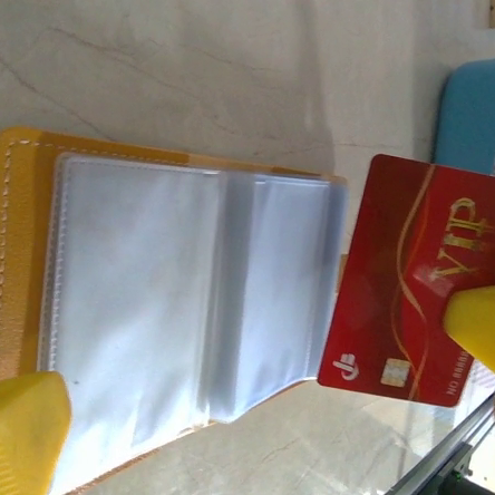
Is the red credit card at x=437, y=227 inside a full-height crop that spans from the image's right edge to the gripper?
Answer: Yes
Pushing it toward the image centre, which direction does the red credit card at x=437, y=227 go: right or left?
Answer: Left
